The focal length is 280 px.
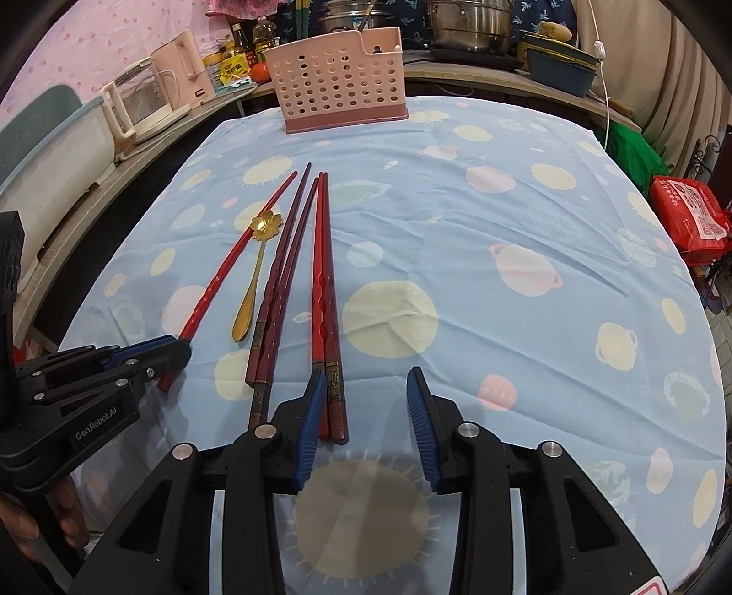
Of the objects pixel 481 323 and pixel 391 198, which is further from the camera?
pixel 391 198

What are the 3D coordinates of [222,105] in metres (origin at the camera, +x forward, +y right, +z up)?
(0.474, -0.342, 0.473)

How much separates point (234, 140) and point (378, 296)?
1.453 ft

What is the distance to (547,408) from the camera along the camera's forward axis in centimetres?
11.5

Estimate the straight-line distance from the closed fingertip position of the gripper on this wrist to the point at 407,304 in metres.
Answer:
0.05

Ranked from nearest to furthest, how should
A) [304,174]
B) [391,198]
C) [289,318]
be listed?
[289,318] < [391,198] < [304,174]

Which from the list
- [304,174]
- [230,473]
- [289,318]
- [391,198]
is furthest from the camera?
[304,174]

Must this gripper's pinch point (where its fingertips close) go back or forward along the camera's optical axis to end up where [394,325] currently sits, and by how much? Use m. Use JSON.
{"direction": "forward", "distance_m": 0.025}

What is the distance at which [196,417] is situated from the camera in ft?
0.44

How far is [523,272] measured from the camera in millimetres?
163

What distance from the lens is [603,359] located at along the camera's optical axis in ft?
0.40

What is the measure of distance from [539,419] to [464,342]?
5.7 cm

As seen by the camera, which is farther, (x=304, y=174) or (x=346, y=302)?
(x=304, y=174)

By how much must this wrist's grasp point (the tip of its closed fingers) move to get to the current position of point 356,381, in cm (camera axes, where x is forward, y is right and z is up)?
(1.0, -0.7, -0.1)

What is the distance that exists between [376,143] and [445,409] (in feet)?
0.98

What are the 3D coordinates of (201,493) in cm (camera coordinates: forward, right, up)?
(5.6, -4.6, -5.1)

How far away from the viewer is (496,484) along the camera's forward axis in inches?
2.14

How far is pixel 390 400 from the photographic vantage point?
0.13m

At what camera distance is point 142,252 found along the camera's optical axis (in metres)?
0.24

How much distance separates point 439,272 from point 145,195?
734 millimetres

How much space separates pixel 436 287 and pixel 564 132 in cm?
40.3

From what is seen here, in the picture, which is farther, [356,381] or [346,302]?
[346,302]

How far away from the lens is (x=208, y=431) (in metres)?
0.13

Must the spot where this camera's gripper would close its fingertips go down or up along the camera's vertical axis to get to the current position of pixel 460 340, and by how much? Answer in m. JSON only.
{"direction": "up", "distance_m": 0.019}

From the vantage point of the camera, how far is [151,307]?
7.50 inches

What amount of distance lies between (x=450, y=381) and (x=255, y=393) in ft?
0.33

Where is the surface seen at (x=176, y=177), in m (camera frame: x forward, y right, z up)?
(0.359, -0.321, 0.217)
